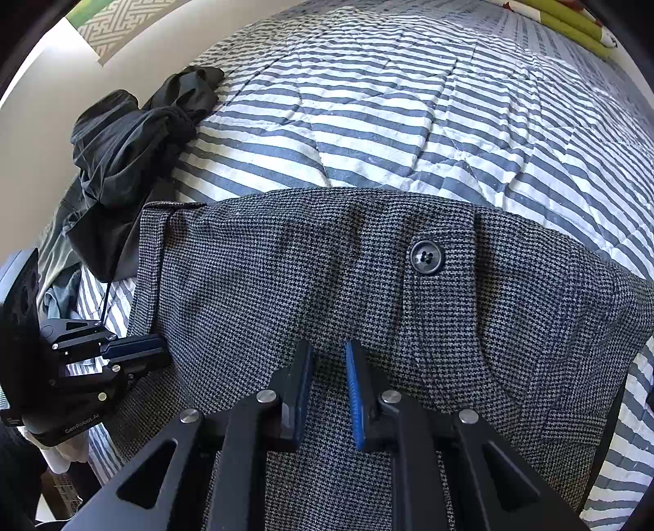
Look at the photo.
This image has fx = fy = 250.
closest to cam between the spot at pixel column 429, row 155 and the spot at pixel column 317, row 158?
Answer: The spot at pixel column 429, row 155 is in front.
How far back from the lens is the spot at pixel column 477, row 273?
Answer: Somewhere near 0.106 m.
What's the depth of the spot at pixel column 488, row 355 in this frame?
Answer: Estimated at 0.098 m.
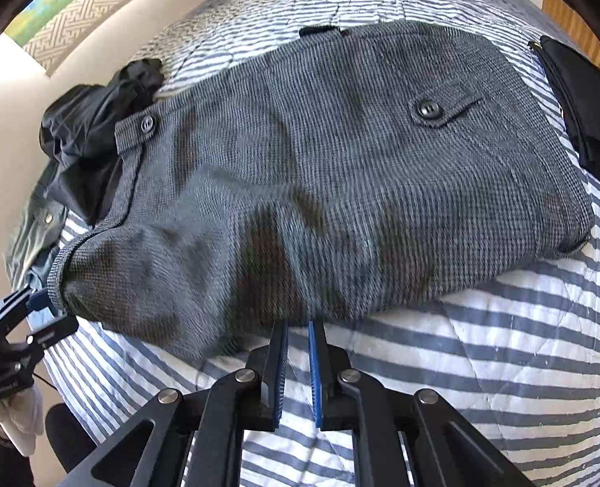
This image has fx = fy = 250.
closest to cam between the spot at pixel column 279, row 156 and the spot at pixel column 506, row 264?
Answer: The spot at pixel column 506, row 264 is in front.
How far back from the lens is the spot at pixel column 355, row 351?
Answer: Somewhere near 0.129 m.
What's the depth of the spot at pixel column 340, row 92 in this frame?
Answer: Estimated at 0.153 m.
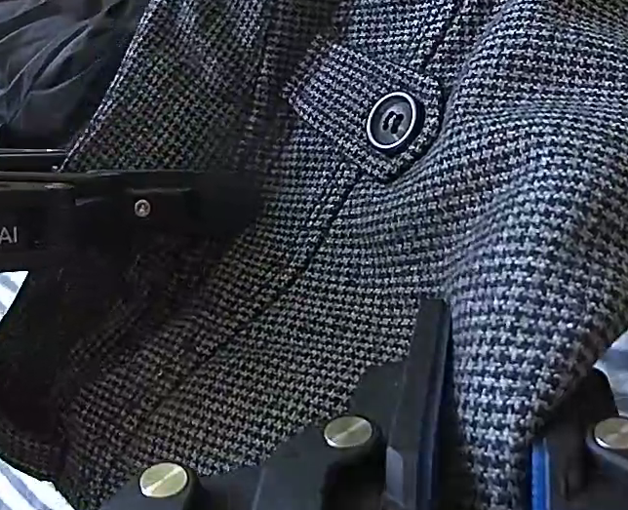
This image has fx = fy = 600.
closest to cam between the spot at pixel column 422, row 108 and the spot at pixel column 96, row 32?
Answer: The spot at pixel column 422, row 108 is in front.
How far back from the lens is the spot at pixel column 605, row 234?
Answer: Somewhere near 0.084 m.
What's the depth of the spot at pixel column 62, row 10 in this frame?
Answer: Estimated at 0.457 m.
